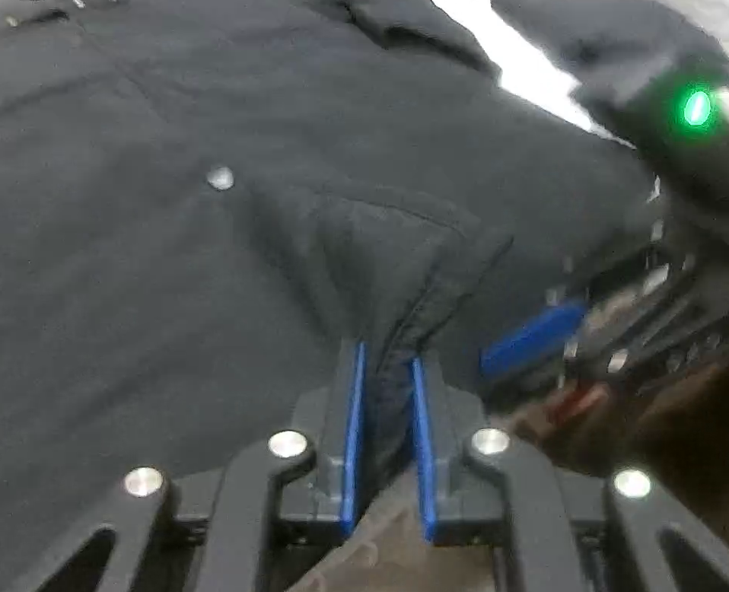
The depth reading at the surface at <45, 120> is 26.0cm.
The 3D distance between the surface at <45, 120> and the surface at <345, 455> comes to 32.1cm.
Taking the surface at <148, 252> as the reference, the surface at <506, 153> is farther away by 9.1cm.
